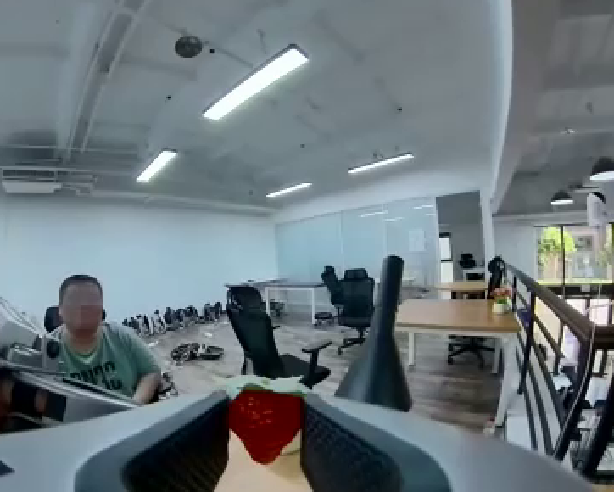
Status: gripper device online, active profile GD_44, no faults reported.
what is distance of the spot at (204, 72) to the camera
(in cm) around 267 cm
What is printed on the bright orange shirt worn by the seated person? The shirt is green, not orange; it bears dark lettering.
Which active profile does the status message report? The status message reports GD_44 as the active profile.
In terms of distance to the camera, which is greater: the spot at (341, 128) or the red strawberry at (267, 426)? the spot at (341, 128)
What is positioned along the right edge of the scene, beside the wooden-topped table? A dark railing.
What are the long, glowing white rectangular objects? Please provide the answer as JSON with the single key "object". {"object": "ceiling lights"}
